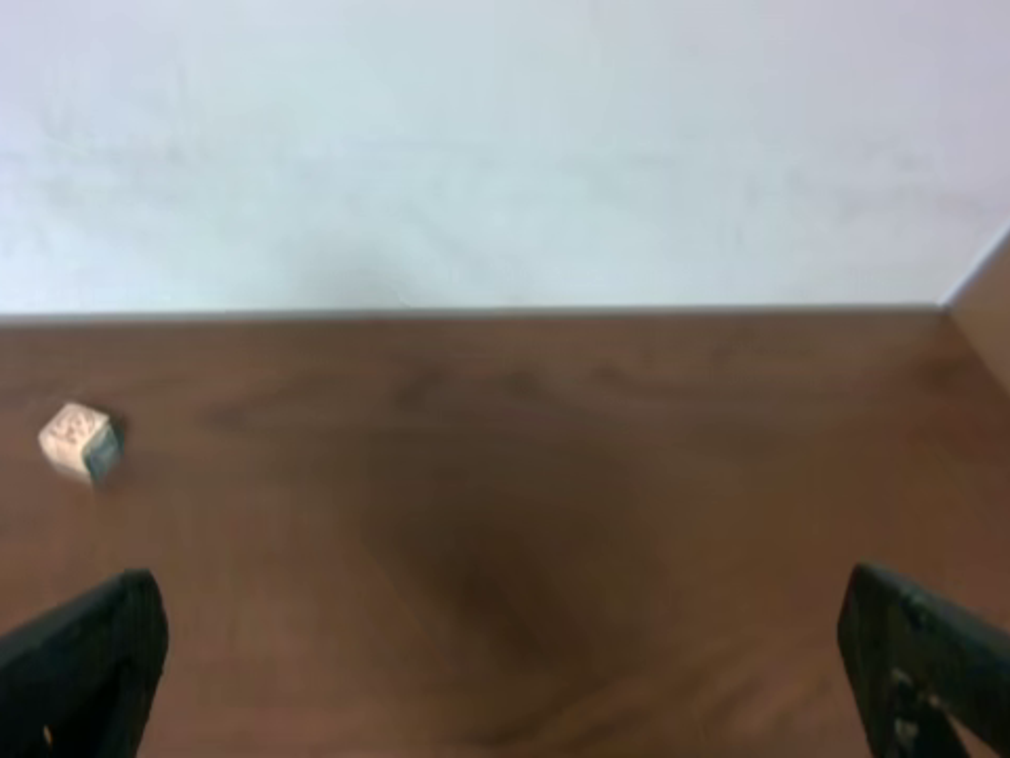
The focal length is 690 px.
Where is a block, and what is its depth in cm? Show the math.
Pixel: (81, 441)
Edges: (55, 416), (108, 469)
Apparent span = √((108 − 55)² + (469 − 416)²) = 75 px
Real span ≈ 4.7 cm
Distance from the camera = focal length × real span ÷ apparent span = 690 × 4.7 ÷ 75 = 43.2 cm
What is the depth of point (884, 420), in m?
0.58
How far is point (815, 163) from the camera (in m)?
0.53
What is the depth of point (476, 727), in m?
0.38
